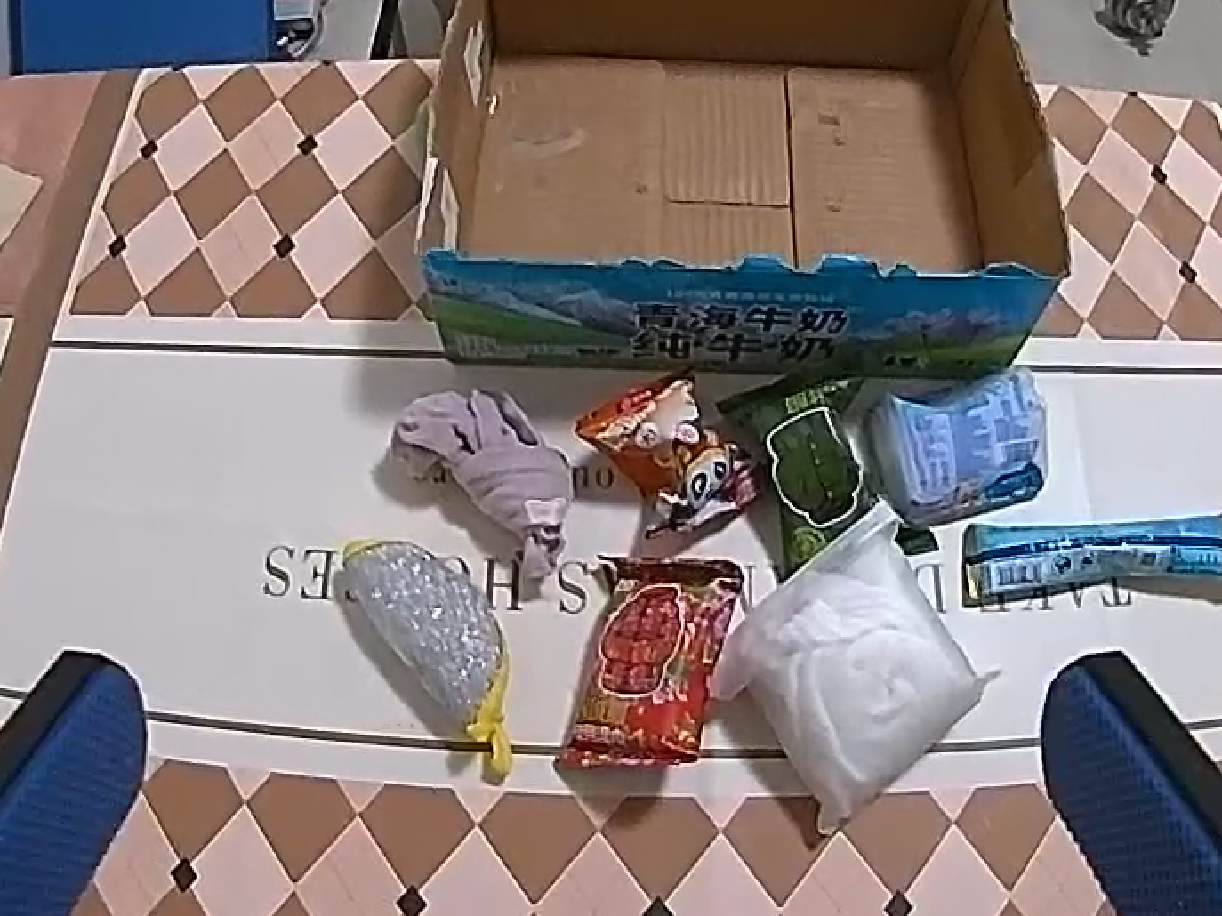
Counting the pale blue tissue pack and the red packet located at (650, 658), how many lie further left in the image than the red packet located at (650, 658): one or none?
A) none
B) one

A)

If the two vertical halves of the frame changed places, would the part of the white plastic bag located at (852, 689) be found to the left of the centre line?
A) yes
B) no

A)

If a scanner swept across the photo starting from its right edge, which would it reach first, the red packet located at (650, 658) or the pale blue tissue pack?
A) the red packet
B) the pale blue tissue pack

B)

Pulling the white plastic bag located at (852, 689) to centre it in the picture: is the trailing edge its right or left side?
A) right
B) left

A)

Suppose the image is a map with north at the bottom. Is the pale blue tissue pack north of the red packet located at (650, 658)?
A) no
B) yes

A)

